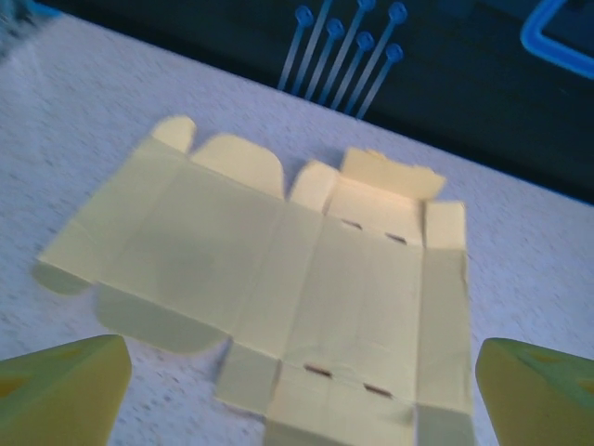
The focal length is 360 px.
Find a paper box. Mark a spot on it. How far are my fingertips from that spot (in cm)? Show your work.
Where the fingertips would meet: pixel (301, 355), depth ≈ 9.3 cm
Paper box: pixel (332, 283), depth ≈ 31.1 cm
Ahead = object depth − fingertip depth = 31.1 − 9.3 = 21.8 cm
Right of the fingertips ≈ 2.9 cm
Down from the fingertips ≈ 1.8 cm
Distance = √(ahead² + right² + down²) = √(21.8² + 2.9² + 1.8²) = 22.1 cm
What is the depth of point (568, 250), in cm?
45.1
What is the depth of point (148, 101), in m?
0.366
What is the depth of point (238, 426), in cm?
22.9
